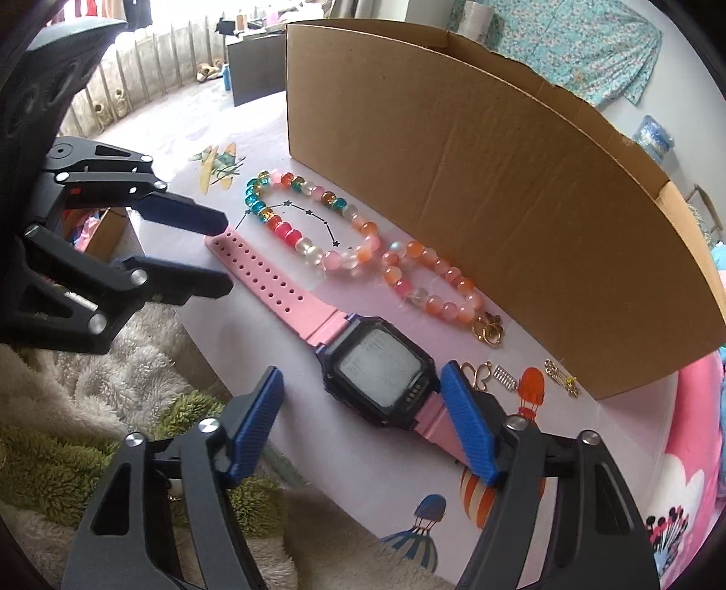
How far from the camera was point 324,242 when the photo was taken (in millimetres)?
167

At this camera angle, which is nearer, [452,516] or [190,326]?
[452,516]

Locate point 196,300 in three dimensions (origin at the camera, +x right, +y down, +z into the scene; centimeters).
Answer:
(-9.4, 0.0, 14.0)

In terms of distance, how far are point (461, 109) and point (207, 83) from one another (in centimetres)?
224.9

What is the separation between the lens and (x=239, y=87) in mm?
1015

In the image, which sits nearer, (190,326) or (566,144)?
(566,144)

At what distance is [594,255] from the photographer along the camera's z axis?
3.90 inches

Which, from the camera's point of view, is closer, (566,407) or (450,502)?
(450,502)

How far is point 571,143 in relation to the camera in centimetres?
7.7

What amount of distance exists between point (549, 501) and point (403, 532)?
0.297ft

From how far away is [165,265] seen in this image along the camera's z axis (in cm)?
10.6

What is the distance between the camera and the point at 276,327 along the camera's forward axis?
13.8cm

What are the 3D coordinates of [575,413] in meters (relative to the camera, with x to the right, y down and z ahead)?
(0.139, 0.073, 0.130)

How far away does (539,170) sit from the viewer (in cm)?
9.9

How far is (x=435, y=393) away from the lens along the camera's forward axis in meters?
0.12

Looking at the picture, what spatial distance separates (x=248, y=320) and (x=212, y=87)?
6.812 ft

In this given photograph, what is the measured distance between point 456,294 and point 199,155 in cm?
24.6
